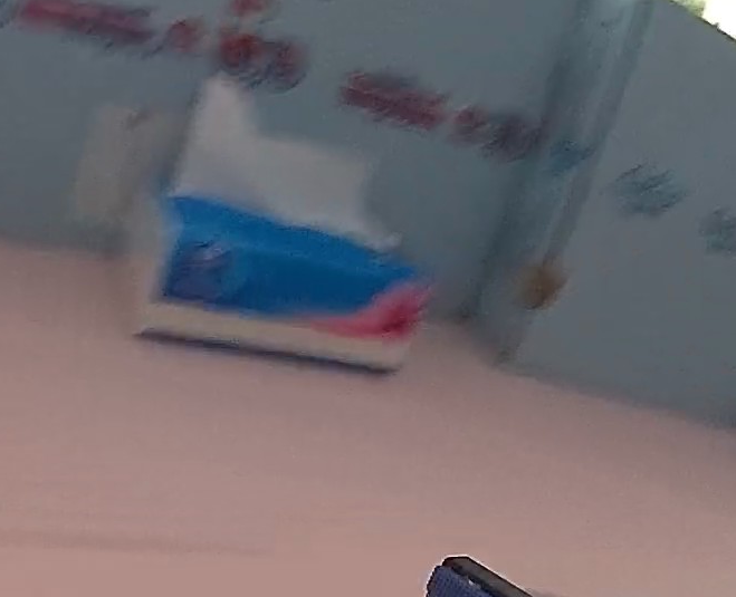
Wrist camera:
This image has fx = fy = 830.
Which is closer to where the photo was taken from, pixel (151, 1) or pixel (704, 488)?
pixel (151, 1)
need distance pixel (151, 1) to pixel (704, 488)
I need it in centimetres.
approximately 46.8 cm
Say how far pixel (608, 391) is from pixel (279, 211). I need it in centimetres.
approximately 30.1 cm
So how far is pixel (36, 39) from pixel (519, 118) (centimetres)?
approximately 32.9 cm
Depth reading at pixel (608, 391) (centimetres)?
approximately 62.3 cm
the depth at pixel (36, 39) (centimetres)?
approximately 43.1 cm
